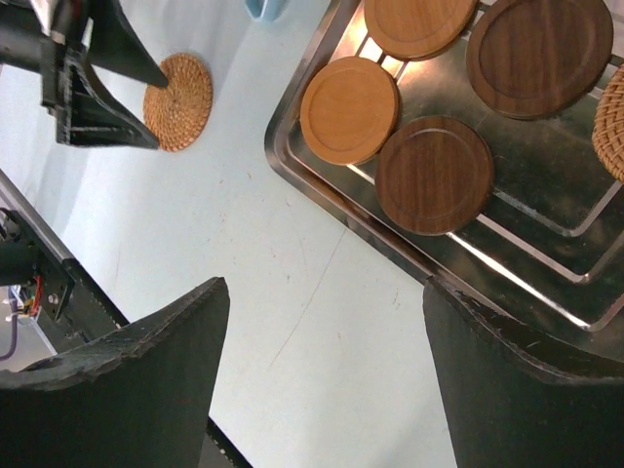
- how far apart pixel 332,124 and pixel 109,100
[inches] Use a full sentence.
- Between pixel 332,124 and pixel 109,100, the distance is 7.6 in.
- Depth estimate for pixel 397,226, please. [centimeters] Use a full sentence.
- The estimated depth of pixel 397,226 from the camera is 33.6 cm.
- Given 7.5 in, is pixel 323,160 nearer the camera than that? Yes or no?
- no
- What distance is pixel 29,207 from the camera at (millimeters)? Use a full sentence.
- From where the picture was taken, pixel 29,207 is about 649 mm away.
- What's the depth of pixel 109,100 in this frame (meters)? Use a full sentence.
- Looking through the camera, pixel 109,100 is about 0.366 m away.
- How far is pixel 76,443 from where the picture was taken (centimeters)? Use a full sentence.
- The depth of pixel 76,443 is 6.2 cm.
